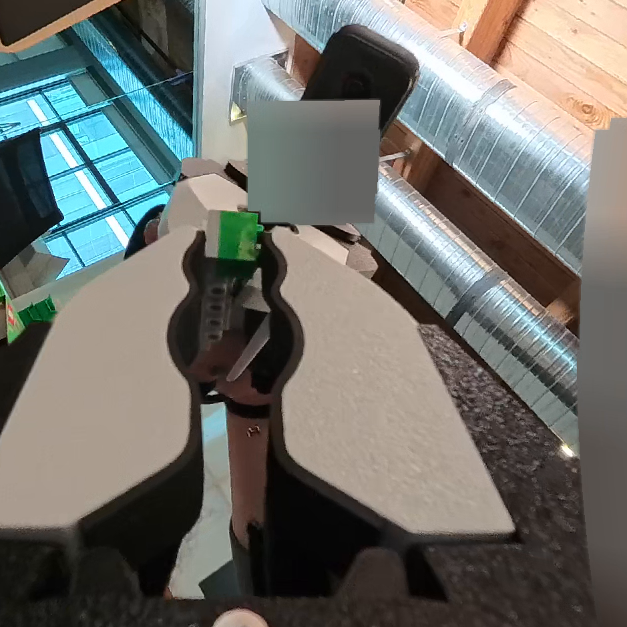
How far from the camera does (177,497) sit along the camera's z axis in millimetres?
71

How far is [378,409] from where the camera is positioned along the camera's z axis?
0.271 feet

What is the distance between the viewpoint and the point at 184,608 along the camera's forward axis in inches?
2.10

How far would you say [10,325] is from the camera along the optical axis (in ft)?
1.59

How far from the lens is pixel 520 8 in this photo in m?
2.76

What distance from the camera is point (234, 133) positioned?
404.8 centimetres
